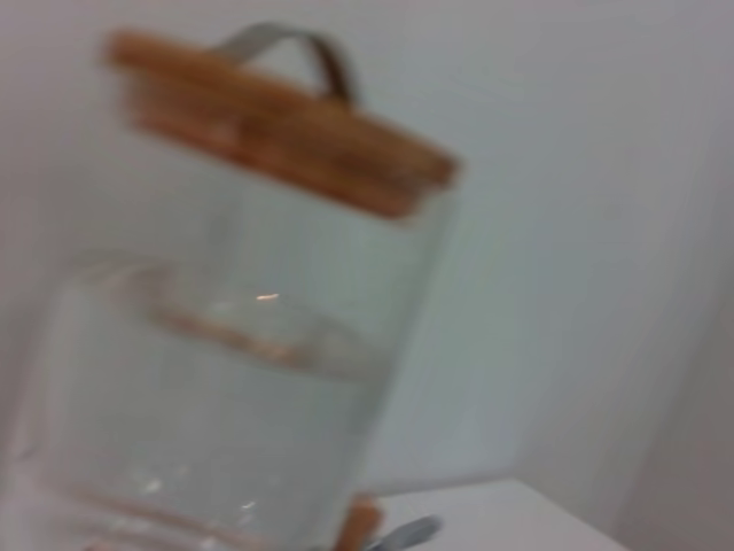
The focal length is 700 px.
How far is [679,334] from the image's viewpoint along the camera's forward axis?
95.7 cm

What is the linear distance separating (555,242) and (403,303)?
195 mm

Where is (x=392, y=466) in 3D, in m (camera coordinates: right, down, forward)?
(0.032, 0.181, 0.674)

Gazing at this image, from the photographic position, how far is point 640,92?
681 millimetres

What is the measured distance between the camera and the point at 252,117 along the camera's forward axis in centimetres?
22.5

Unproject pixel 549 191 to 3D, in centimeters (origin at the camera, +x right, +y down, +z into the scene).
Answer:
(17.5, -8.1, 64.3)

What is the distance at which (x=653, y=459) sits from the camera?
100.7 cm

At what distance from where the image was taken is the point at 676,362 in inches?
38.84

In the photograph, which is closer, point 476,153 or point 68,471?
point 68,471

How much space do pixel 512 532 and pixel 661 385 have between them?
383 millimetres

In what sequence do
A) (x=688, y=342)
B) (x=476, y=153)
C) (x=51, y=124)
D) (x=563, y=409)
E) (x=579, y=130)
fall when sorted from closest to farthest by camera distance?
(x=51, y=124), (x=476, y=153), (x=579, y=130), (x=563, y=409), (x=688, y=342)

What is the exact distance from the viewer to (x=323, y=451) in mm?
279

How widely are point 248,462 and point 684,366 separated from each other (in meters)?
0.883

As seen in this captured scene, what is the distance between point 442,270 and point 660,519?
63.2 centimetres

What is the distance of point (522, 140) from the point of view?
1.918ft

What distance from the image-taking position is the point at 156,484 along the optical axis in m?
0.260

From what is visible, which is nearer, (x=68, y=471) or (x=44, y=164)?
(x=68, y=471)
